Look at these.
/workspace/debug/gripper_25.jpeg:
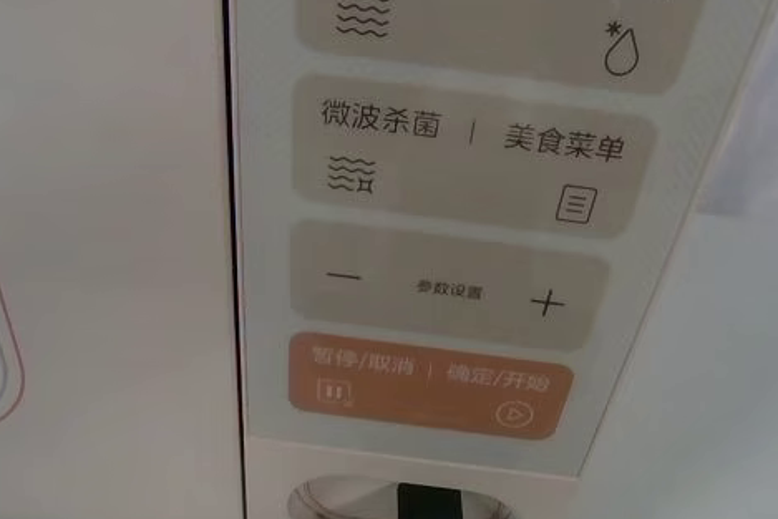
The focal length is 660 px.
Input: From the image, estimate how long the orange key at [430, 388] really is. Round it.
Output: 2 in.
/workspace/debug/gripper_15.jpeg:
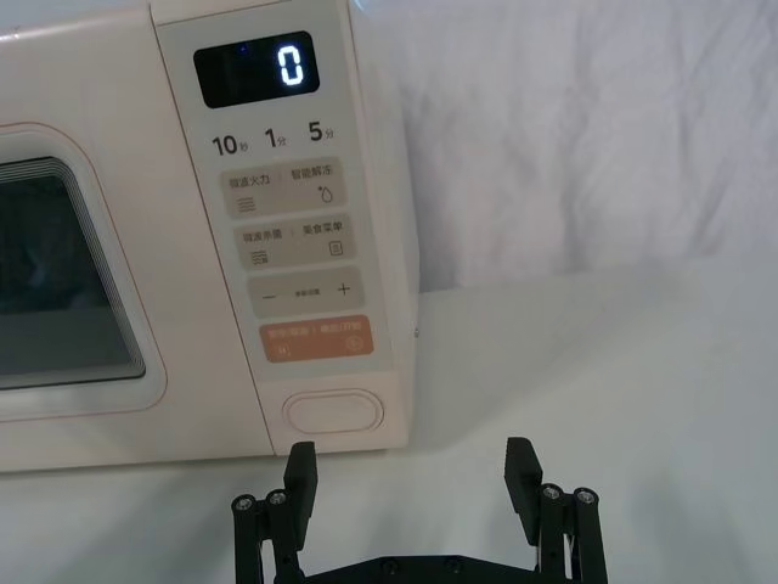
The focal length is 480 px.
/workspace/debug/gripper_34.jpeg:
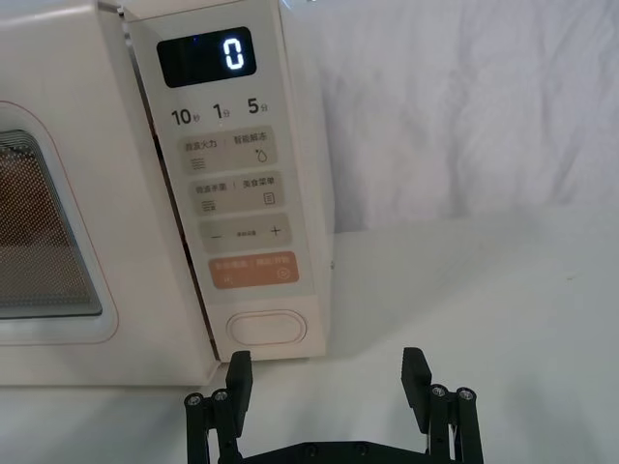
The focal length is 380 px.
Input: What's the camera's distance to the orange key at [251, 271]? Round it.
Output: 10 in.
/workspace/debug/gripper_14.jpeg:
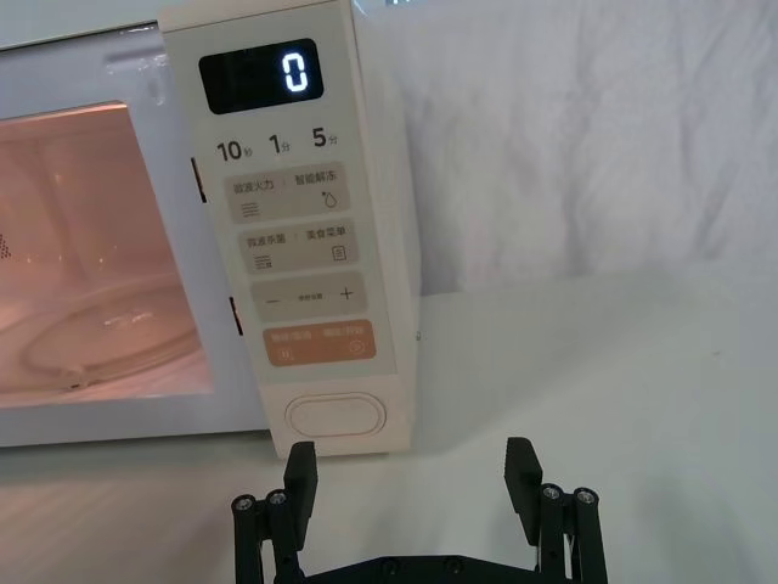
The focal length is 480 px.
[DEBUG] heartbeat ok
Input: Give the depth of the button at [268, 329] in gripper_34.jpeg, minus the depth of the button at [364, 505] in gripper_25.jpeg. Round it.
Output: 4 in.
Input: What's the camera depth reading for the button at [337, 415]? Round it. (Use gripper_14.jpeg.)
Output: 11 in.
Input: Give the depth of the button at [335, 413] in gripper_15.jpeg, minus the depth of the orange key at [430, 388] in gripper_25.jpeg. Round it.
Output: 5 in.
